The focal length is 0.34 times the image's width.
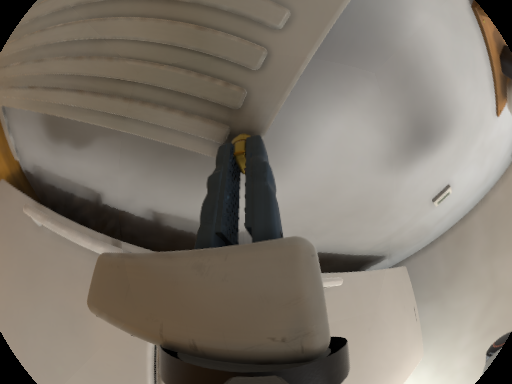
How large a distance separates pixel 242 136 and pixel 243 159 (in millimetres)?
22

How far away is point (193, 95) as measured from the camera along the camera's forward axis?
0.110 m

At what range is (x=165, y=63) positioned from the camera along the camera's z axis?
9.0cm

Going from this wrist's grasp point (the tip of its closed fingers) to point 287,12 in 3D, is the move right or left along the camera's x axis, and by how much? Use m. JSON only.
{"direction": "right", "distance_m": 0.024}

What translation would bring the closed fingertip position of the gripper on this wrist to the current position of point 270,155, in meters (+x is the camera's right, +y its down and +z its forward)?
(0.027, -0.023, 0.134)

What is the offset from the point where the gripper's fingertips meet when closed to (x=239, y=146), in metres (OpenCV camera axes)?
(-0.007, 0.001, -0.012)

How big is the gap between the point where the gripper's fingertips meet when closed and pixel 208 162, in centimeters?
15.8

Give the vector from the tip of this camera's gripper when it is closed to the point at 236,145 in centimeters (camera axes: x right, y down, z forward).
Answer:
(-0.9, 0.0, -0.9)

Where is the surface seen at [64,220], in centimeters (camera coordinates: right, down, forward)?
(-41.5, 6.2, 21.2)

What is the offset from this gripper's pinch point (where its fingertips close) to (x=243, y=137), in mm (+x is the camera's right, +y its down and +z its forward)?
(-5, -8, -3)

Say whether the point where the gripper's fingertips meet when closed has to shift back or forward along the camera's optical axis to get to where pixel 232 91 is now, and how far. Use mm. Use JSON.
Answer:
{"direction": "back", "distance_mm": 24}

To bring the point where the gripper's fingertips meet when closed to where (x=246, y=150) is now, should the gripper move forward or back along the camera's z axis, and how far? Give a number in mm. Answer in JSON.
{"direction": "back", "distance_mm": 20}

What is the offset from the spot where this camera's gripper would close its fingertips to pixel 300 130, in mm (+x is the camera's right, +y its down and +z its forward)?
(68, -55, 102)

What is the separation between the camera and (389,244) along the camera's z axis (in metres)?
0.633

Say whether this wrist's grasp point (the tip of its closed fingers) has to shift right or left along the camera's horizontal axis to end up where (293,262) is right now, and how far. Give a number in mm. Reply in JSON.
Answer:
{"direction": "right", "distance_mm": 16}

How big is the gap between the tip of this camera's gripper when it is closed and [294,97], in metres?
0.121

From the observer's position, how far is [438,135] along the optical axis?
214 mm

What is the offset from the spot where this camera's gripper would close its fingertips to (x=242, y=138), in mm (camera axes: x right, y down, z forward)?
(-5, -7, -4)
